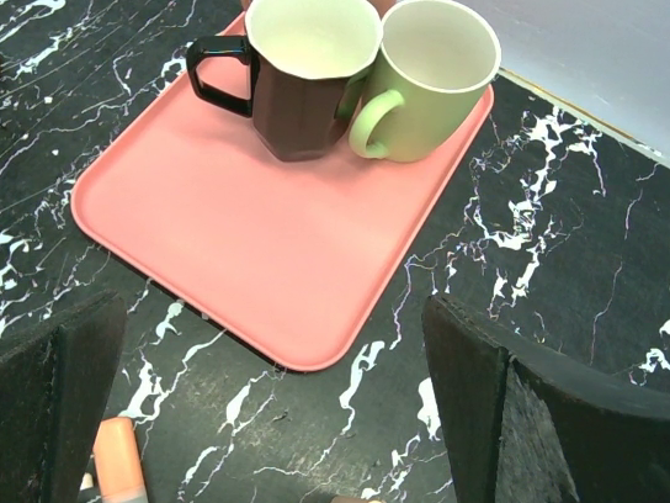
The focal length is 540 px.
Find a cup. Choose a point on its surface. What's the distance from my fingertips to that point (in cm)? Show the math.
Where the fingertips would meet: pixel (270, 303), depth: about 14.9 cm
Cup: pixel (437, 64), depth: about 37.8 cm
Ahead = object depth - fingertip depth = 37.8 - 14.9 = 22.9 cm
Right of the fingertips: about 10.6 cm
Down from the fingertips: about -14.1 cm
Total distance = sqrt(ahead^2 + right^2 + down^2) = sqrt(22.9^2 + 10.6^2 + (-14.1)^2) = 28.9 cm
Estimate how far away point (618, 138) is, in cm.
46.5
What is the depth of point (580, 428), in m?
0.068
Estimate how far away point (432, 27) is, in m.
0.366
